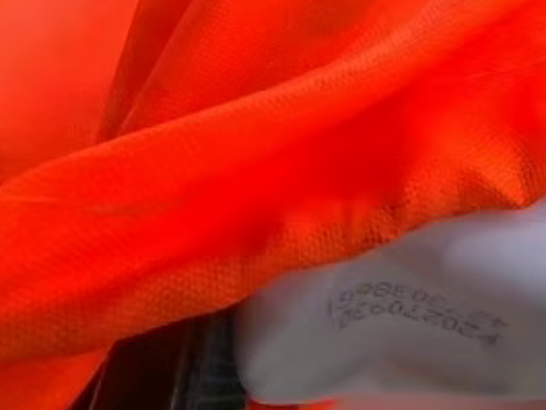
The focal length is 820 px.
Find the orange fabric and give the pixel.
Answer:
[353, 44]

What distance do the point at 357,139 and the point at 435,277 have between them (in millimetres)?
14

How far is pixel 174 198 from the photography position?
6.2 centimetres

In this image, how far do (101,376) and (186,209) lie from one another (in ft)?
0.050

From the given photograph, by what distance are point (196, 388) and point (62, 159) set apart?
0.068 ft

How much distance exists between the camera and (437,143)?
2.63 inches

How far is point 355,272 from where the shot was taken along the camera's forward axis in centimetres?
7.1

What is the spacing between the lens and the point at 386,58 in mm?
66

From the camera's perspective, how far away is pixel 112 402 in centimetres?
6.4

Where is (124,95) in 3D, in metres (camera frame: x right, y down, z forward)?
(-0.017, -0.012, 0.093)

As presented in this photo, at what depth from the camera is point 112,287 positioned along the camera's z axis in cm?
6.2

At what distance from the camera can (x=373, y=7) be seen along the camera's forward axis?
8.0 centimetres

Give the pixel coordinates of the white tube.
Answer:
(427, 305)

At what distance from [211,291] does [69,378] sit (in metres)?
0.013

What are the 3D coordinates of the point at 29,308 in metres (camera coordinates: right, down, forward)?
(-0.018, 0.008, 0.061)

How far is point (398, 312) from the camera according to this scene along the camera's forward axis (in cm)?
7.3
